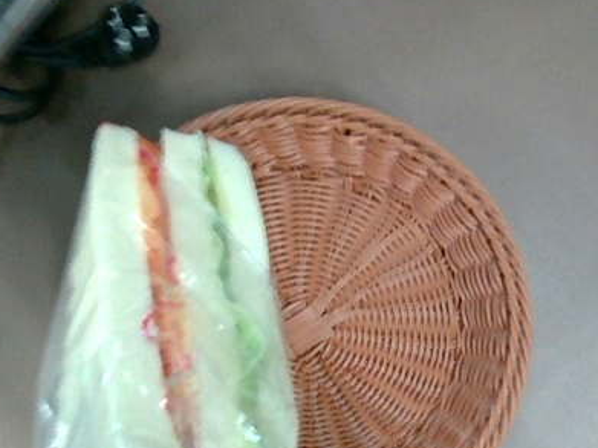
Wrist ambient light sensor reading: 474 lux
Would the basket @ (404, 305) be more than 20 cm from the camera in this shot? Return JSON.
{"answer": true}
the depth at the sandwich @ (161, 352) in cm? No need to be exact. Return JSON.
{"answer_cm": 14}
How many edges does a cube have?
A cube has twelve edges.
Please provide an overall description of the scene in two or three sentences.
A round, reddish-brown woven basket rests on a plain greyish-brown surface. A sandwich with white bread and layered fillings, wrapped in clear plastic, appears on the left and overlaps the edge of the basket in the view. A black electrical plug with its cable is visible in the upper left corner.
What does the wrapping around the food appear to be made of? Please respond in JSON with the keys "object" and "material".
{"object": "food wrapping", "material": "clear plastic"}
How far does pixel (344, 277) lie from the point of view of this shot in cm? No need to be exact. Return JSON.
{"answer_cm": 41}
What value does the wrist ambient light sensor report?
474 lux
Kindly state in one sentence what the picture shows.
The picture shows a plastic-wrapped sandwich beside and partly over a round woven basket, with a black plug in the upper left corner.
